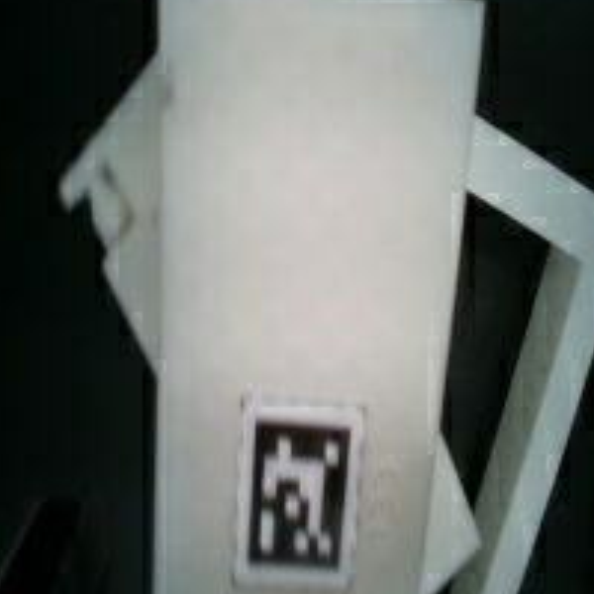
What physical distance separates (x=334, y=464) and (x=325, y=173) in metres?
0.035

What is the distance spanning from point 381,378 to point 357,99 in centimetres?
3.3

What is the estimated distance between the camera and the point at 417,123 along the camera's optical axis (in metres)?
0.088

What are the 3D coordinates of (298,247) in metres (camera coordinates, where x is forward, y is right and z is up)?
(0.092, 0.000, 0.005)

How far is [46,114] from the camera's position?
25.2 cm

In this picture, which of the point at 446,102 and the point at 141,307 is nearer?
the point at 446,102

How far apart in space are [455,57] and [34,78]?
235 millimetres

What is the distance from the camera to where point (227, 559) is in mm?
104

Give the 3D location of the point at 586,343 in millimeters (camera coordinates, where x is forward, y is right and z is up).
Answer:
(248, 156, -14)

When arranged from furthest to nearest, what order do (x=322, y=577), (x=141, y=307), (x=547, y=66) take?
(x=547, y=66)
(x=141, y=307)
(x=322, y=577)

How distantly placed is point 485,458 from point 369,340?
0.228 metres

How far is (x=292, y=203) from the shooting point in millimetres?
90

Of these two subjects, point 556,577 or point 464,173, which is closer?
point 464,173

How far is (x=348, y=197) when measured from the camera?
90mm

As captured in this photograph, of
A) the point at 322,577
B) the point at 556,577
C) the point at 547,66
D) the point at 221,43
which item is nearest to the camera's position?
the point at 221,43

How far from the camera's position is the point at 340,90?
87 mm

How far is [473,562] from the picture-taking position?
288 mm

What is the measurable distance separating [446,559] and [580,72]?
0.611 ft

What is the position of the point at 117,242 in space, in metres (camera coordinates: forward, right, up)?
(0.125, -0.047, 0.008)

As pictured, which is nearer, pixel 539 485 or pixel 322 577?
pixel 322 577

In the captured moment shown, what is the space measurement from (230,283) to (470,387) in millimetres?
228

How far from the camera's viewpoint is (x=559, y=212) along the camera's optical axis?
0.236 meters

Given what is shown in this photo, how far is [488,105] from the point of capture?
24.5cm
